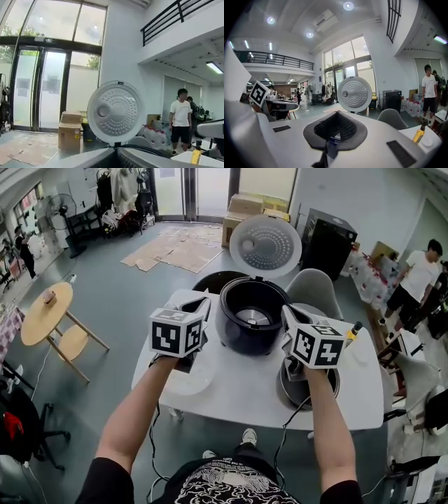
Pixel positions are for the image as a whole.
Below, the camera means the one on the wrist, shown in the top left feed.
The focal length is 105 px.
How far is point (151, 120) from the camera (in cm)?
419.7
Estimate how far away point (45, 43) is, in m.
3.055
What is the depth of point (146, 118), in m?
4.105
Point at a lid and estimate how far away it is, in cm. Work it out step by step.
Location: (114, 112)
Opposite edges: (99, 88), (132, 137)
Span in pixels = √((132 - 99)² + (137 - 88)²) = 59 px
Physical span ≈ 27.3 cm
Distance from the camera = focal length · physical span / span in pixels = 105 · 27.3 / 59 = 48.6 cm
